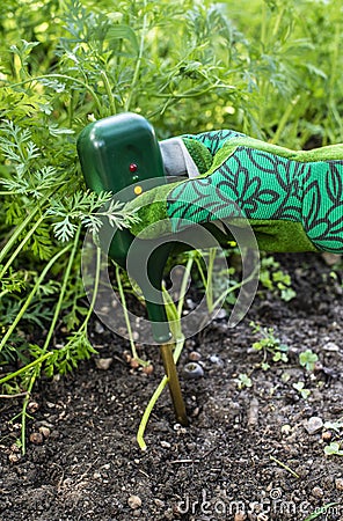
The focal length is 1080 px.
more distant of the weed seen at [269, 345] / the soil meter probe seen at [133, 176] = the weed
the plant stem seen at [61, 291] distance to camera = 92.9cm
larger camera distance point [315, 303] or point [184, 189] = point [315, 303]
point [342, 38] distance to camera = 117.6cm
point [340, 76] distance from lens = 121.4cm
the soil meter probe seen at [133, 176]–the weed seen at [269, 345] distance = 25.5cm
